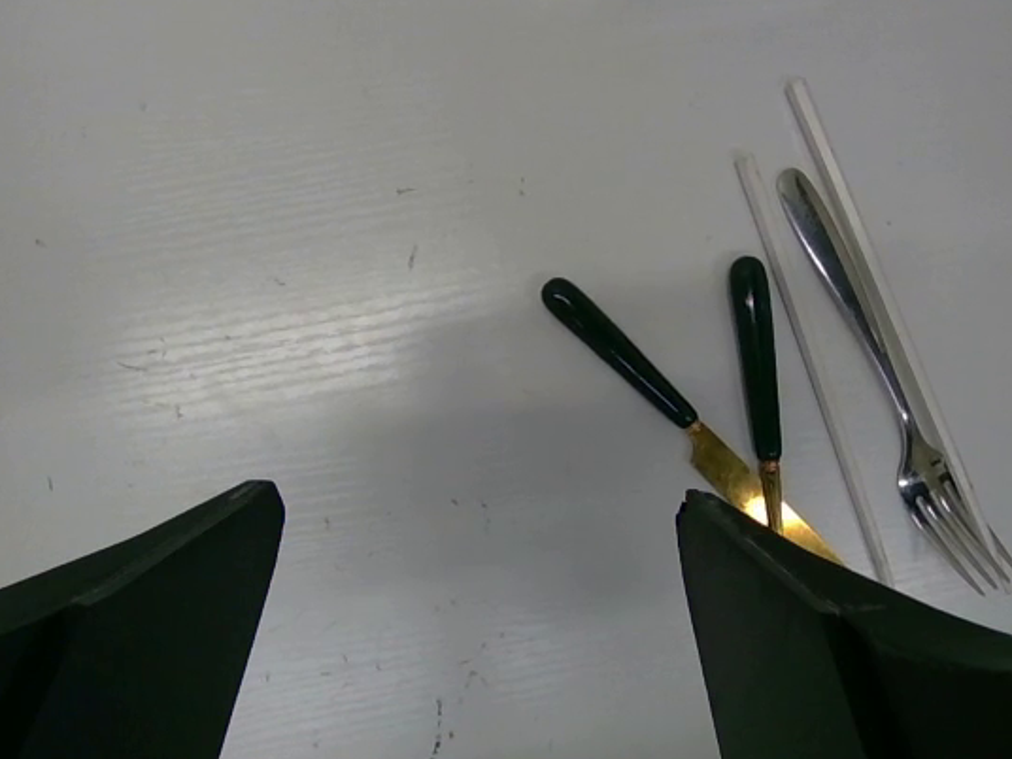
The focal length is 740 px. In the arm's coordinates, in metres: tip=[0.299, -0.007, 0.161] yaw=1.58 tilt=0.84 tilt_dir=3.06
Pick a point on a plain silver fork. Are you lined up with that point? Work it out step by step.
Plain silver fork: at (929, 493)
Going straight down, the gripper lands at: (455, 444)
Offset right in the picture ≈ 0.205 m
Offset up in the picture ≈ -0.022 m
Picture right, in the arm's axes = (cos(yaw), sin(yaw)) = (cos(1.58), sin(1.58)) = (-0.009, 1.000)
Picture up, in the arm's axes = (-sin(yaw), cos(yaw)) = (-1.000, -0.009)
Move = offset right · picture right + offset up · picture up = 0.205 · (-0.009, 1.000) + (-0.022) · (-1.000, -0.009) = (0.020, 0.205) m
New position = tip + move = (0.299, -0.007) + (0.020, 0.205) = (0.319, 0.198) m
Length of the move = √(0.020² + 0.205²) = 0.206 m
Lined up (within 0.02 m)? 0.206 ≥ 0.02, so no
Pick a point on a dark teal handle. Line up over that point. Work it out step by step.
Dark teal handle: at (565, 299)
Going straight down, the gripper lands at: (455, 444)
Offset right in the picture ≈ 0.043 m
Offset up in the picture ≈ 0.058 m
Picture right, in the arm's axes = (cos(yaw), sin(yaw)) = (cos(1.58), sin(1.58)) = (-0.009, 1.000)
Picture up, in the arm's axes = (-sin(yaw), cos(yaw)) = (-1.000, -0.009)
Move = offset right · picture right + offset up · picture up = 0.043 · (-0.009, 1.000) + 0.058 · (-1.000, -0.009) = (-0.058, 0.042) m
New position = tip + move = (0.299, -0.007) + (-0.058, 0.042) = (0.241, 0.035) m
Length of the move = √((-0.058)² + 0.042²) = 0.072 m
Lined up already (within 0.02 m)? 0.072 ≥ 0.02, so no
